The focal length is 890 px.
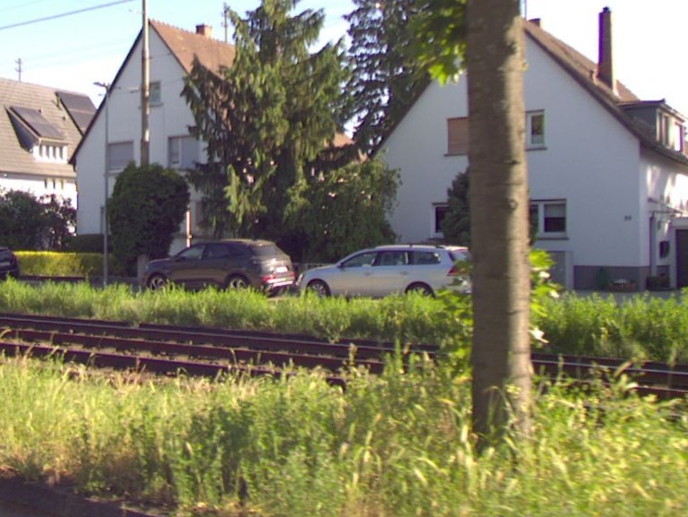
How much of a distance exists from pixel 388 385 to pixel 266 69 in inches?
832

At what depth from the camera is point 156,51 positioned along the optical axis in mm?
37864

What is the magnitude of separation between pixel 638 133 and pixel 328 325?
58.4ft

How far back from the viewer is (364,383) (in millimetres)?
10670

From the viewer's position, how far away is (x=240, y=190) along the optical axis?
90.2 ft

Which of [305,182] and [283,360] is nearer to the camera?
[283,360]

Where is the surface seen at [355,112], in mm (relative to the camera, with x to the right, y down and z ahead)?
(317, -4652, 30136)

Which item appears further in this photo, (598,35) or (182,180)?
(598,35)

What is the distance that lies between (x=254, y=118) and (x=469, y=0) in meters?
24.6

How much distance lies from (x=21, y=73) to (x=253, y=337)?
140 ft

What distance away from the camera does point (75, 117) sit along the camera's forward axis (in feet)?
175

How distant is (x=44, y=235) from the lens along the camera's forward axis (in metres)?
41.9

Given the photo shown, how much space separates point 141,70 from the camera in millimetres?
38365

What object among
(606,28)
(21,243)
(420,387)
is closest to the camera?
(420,387)

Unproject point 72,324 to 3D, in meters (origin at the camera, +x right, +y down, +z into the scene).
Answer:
(-5.17, 1.25, 16.57)

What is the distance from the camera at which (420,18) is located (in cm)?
555

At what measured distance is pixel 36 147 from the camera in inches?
1849

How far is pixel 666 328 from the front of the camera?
12682mm

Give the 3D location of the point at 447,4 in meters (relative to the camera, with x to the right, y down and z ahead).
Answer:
(0.57, -1.42, 5.36)

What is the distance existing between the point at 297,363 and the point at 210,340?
13.0 feet

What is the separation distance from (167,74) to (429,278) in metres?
20.3

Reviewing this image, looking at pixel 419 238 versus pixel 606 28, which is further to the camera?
pixel 606 28

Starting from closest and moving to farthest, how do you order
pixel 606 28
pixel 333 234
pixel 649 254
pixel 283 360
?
pixel 283 360 < pixel 333 234 < pixel 649 254 < pixel 606 28
